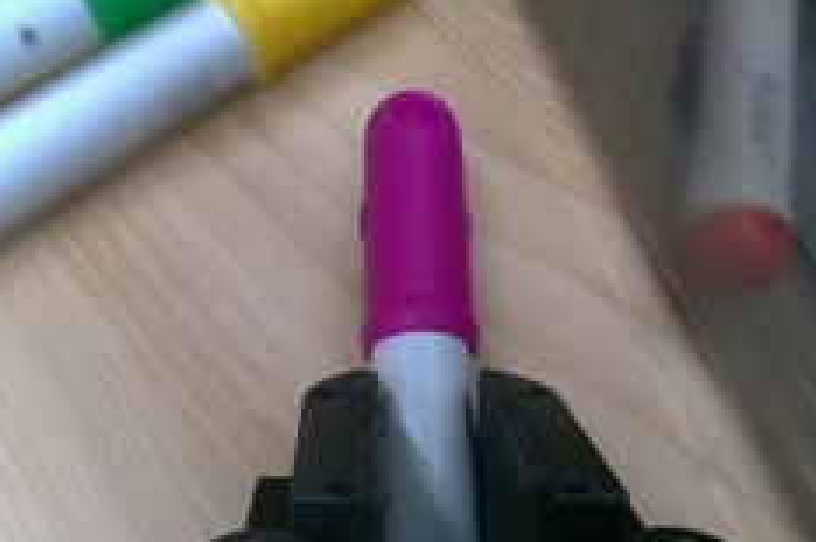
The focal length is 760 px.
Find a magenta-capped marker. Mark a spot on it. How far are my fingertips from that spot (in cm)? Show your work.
Where the fingertips would meet: pixel (423, 426), depth ≈ 11.2 cm
Magenta-capped marker: pixel (411, 215), depth ≈ 9.7 cm
Ahead = object depth - fingertip depth = 9.7 - 11.2 = -1.5 cm
Right of the fingertips ≈ -0.3 cm
Down from the fingertips ≈ -2.8 cm
Straight-line distance = √(ahead² + right² + down²) = √((-1.5)² + (-0.3)² + (-2.8)²) = 3.2 cm
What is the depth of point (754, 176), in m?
0.116
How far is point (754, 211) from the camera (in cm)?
11.4
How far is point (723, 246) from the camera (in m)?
0.118
